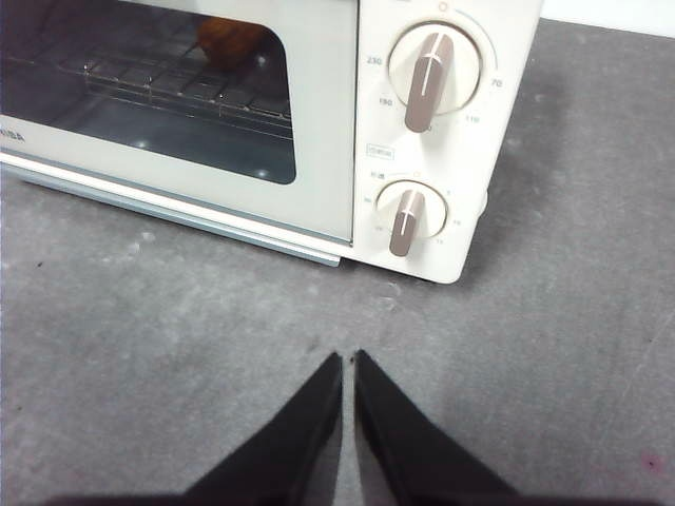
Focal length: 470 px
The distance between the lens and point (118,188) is 32 centimeters.
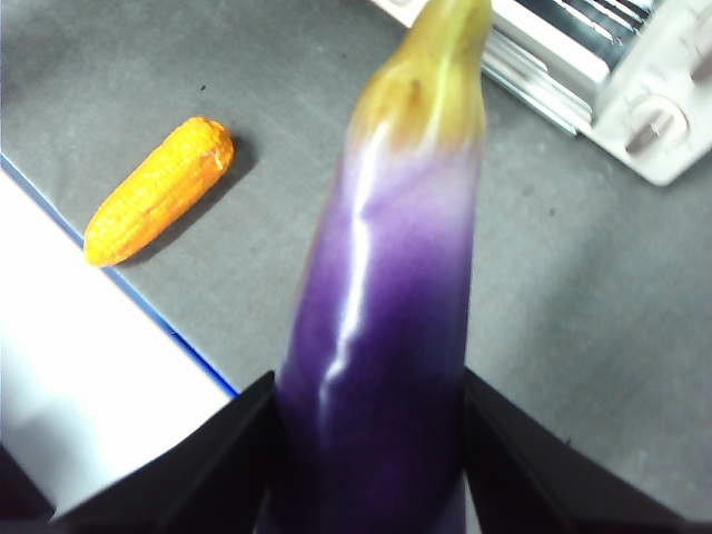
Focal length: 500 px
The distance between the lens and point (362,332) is 9 centimeters.
